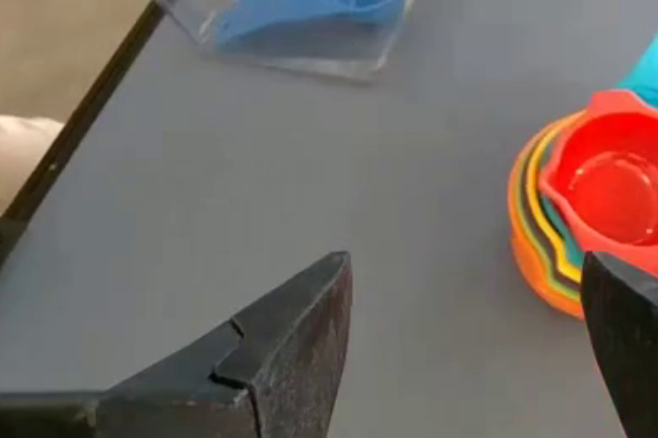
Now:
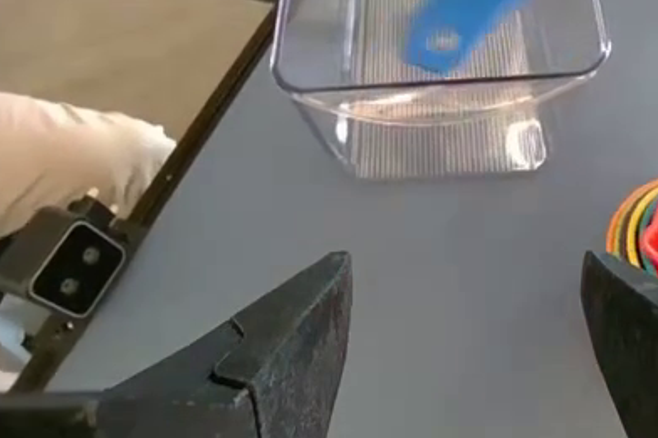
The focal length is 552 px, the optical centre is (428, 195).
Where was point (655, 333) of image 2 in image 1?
on the gripper
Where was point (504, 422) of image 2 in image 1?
[414, 398]
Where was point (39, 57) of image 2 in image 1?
out of view
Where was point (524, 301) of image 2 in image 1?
[435, 265]
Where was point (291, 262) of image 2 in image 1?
[182, 246]
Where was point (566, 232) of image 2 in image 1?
[480, 188]
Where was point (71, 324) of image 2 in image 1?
out of view
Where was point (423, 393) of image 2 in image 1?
hidden
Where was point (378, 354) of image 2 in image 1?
hidden
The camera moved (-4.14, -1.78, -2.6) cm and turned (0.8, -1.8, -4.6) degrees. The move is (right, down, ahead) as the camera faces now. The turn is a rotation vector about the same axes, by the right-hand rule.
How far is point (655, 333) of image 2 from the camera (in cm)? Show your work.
Same point in image 1: it moves with the camera, so can't triangulate
Estimated depth: about 8.1 cm
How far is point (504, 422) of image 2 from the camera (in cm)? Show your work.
Same point in image 1: (414, 398)
Lens distortion: small
Without the rotation = (414, 398) rotated by (-0.8, 1.8, 4.6) degrees = (415, 406)
Disparity in x = 415 - 504 = -89 px
Pixels from centre = 415 - 428 = -13 px
Depth = (focal length * move right - pixels from centre * move ahead) / disparity = (552 * (-4.14) - (-13) * (-2.6)) / (-89) = (-2285.28 - 33.8) / (-89) = -2319.08 / (-89) = 26.1 cm
